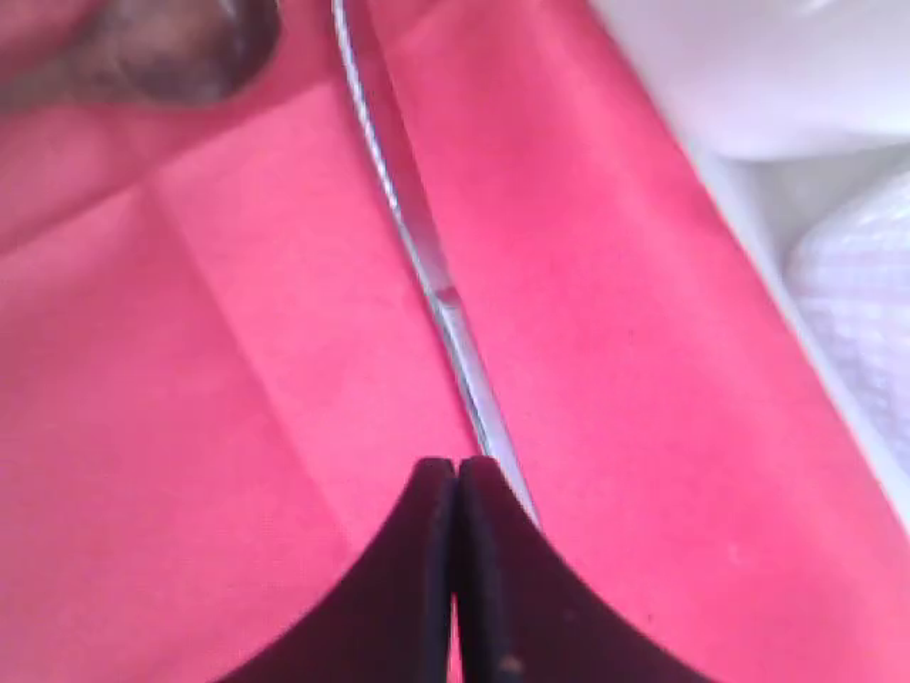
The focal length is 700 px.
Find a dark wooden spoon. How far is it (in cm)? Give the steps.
Position in the image: (178, 53)
Edge pixels: (49, 57), (275, 48)
Size in the image = sqrt((275 - 49)**2 + (57 - 48)**2) = 226 px
Real size ~ 6.6 cm
Distance from the camera = focal length * real size / size in the image = 700 * 6.6 / 226 = 20.4 cm
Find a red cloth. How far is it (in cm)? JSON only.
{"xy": [225, 387], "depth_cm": 21.0}
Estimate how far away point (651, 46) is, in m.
0.19
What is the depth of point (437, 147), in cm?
20.3
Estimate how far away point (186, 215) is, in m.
0.20
